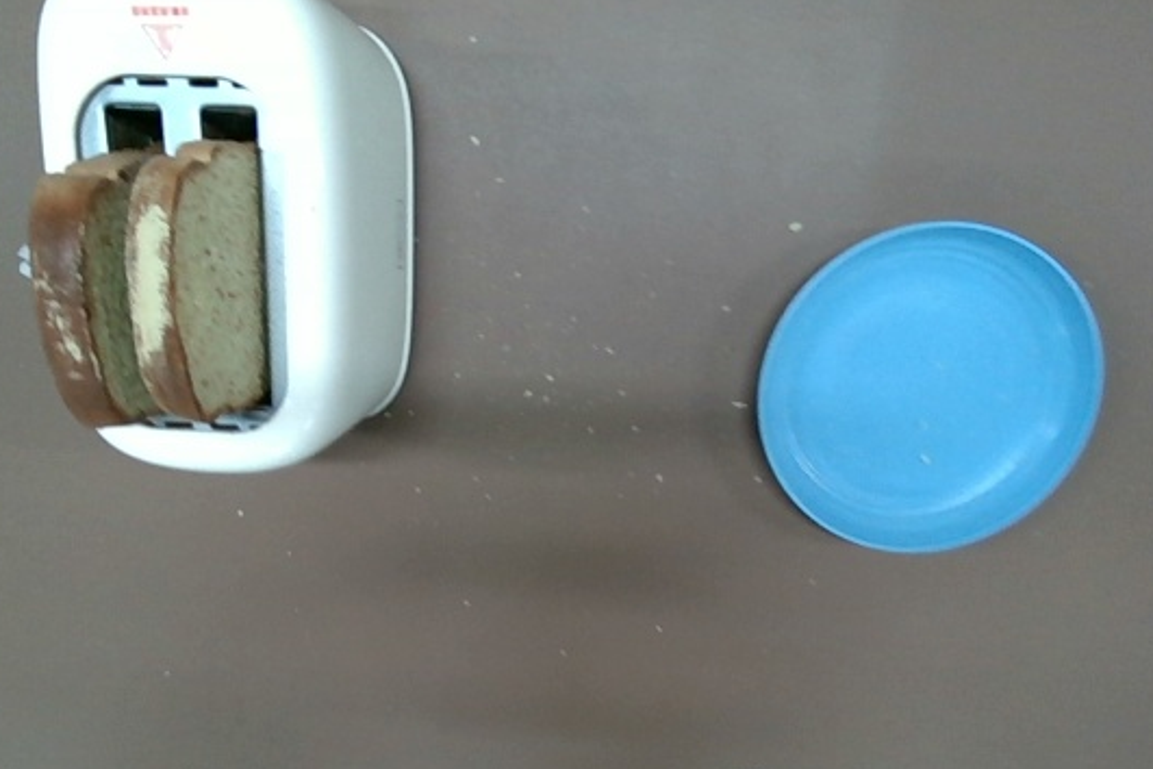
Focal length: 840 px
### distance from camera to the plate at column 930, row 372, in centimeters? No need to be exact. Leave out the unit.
51

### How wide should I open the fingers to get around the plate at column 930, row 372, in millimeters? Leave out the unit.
199

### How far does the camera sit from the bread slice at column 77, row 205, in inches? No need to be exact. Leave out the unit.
12

